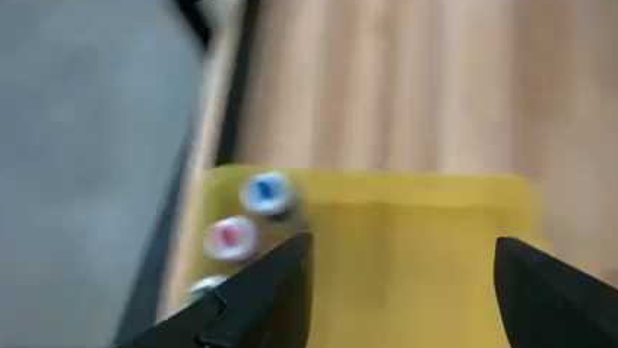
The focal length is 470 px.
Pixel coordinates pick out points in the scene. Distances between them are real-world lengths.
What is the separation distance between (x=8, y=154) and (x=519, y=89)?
145.6cm

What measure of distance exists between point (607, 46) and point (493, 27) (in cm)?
10.9

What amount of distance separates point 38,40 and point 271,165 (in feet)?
4.596

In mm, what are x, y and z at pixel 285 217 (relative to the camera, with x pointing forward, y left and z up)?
(351, 16, -31)

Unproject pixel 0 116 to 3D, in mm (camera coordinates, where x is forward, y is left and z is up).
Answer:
(1483, 881, 167)

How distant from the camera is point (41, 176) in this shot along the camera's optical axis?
140.7 cm

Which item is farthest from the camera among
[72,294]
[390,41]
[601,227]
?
[72,294]

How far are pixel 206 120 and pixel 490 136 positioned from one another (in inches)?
10.33

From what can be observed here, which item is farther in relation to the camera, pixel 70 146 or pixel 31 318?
pixel 70 146

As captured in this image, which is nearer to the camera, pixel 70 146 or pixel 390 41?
pixel 390 41

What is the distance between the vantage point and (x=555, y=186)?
389 mm

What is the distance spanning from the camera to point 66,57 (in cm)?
150.3

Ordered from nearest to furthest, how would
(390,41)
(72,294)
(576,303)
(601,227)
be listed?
1. (576,303)
2. (601,227)
3. (390,41)
4. (72,294)

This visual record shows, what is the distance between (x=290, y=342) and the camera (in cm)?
8.8

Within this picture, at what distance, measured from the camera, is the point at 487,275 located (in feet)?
1.237

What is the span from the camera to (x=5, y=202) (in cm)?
140.3

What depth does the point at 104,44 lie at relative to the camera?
4.905ft

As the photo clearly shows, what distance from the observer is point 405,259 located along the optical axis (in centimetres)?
39.3

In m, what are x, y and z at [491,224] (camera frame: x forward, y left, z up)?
(0.389, -0.157, -0.043)

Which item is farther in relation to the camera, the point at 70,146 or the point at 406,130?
the point at 70,146

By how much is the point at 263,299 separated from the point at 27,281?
1.468 meters

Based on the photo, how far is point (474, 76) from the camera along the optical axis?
43.2 centimetres

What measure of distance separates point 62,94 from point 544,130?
1420mm
